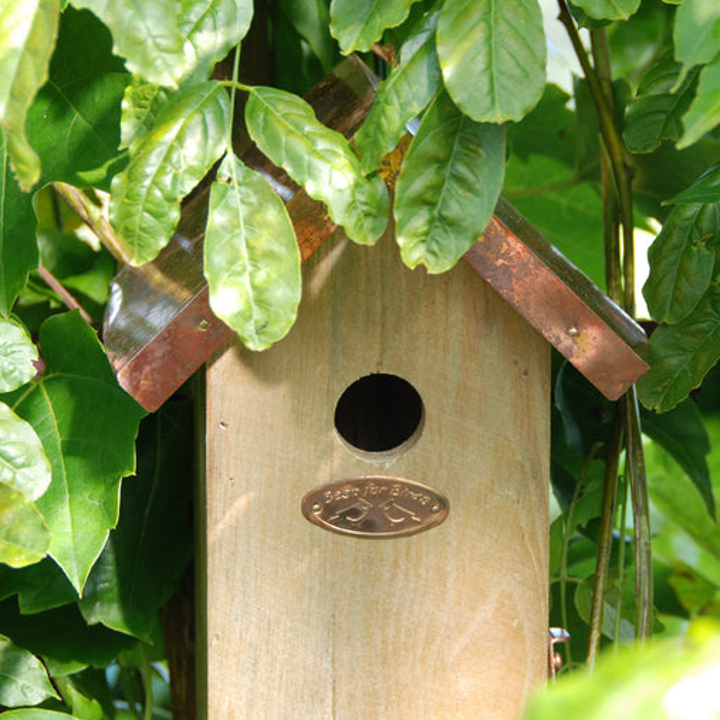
The distance separating the oval copper plaque located at (375, 507) and the large glossy leaf located at (80, 440) is roughly 4 in.
The camera is separated from the wooden birdhouse by 21 in.
The actual length of the large glossy leaf located at (80, 440) is close to 4 in.
A straight line from the birdhouse entrance hole located at (379, 415) to the wooden birdhouse located at (375, 500) would be 5 in long.
